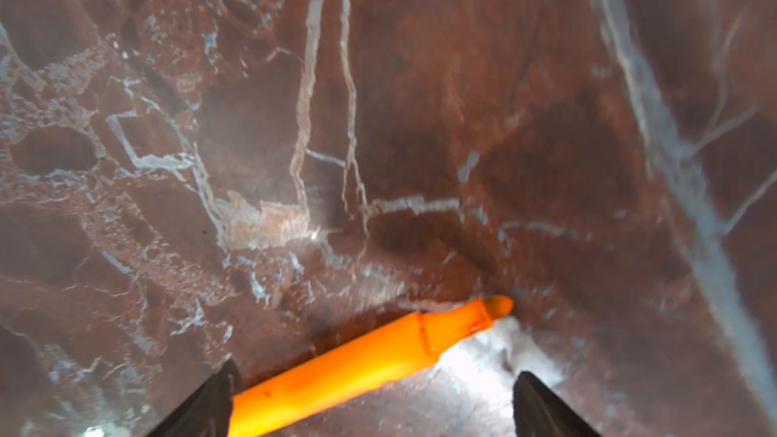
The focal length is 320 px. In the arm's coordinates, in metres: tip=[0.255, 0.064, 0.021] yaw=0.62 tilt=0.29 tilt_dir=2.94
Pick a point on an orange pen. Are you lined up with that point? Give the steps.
Orange pen: pixel (403, 348)
Spot straight below the gripper: (375, 370)
Offset right in the image: about 0.009 m
Offset up in the image: about 0.009 m
Image right, in the arm's axes = (cos(yaw), sin(yaw)) = (cos(0.62), sin(0.62)) = (0.814, 0.581)
Image up, in the arm's axes = (-sin(yaw), cos(yaw)) = (-0.581, 0.814)
Move = offset right * image right + offset up * image up = 0.009 * (0.814, 0.581) + 0.009 * (-0.581, 0.814) = (0.002, 0.013) m
Goal = tip + move = (0.255, 0.064) + (0.002, 0.013) = (0.257, 0.077) m
Length of the move = sqrt(0.002^2 + 0.013^2) = 0.013 m
Lined up (within 0.02 m)? 0.013 < 0.02, so yes
